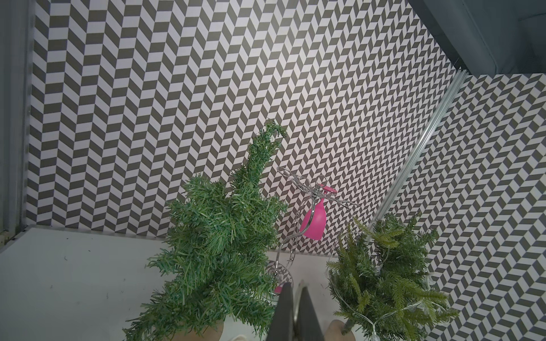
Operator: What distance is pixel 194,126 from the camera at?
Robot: around 52.9 centimetres
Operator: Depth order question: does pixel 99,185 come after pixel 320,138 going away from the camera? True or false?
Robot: false
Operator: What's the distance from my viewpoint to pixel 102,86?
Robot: around 42.9 centimetres
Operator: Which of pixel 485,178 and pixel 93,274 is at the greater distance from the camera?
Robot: pixel 485,178
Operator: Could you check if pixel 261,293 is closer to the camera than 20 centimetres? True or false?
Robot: false
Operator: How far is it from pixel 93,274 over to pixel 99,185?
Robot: around 20.3 centimetres
